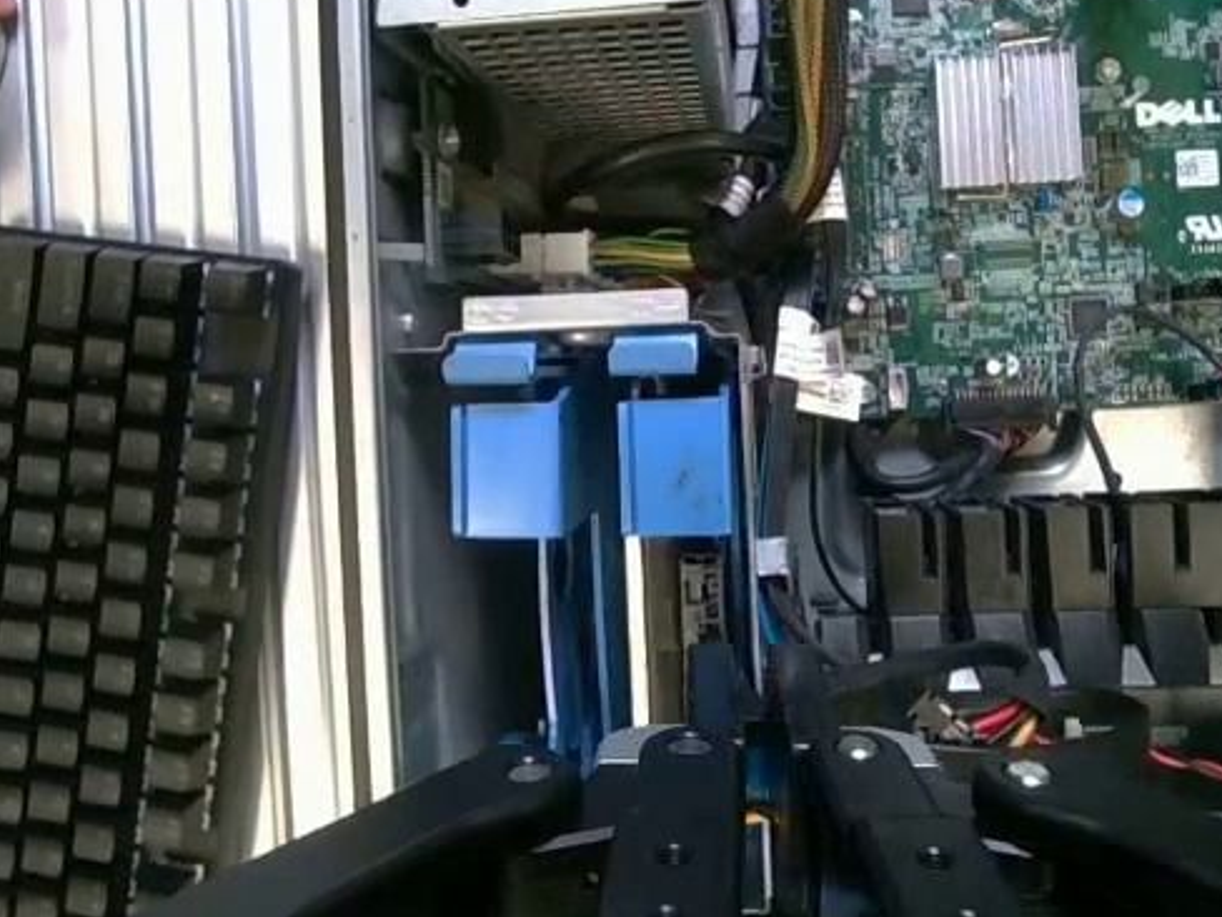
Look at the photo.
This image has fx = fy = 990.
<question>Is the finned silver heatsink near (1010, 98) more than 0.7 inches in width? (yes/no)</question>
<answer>yes</answer>
